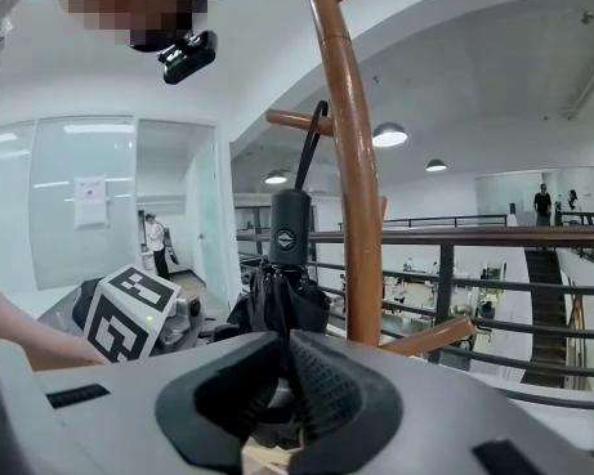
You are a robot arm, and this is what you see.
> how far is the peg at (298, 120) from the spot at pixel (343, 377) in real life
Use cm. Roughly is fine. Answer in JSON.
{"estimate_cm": 21}
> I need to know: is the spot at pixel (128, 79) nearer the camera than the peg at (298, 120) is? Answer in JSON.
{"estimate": false}
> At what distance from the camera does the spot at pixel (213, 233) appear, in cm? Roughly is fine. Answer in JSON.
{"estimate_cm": 249}
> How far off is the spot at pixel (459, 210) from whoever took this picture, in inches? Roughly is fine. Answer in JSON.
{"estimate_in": 172}
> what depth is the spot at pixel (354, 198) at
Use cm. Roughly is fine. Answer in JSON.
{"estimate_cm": 15}
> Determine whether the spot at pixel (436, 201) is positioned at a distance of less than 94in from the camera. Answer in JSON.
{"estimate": false}
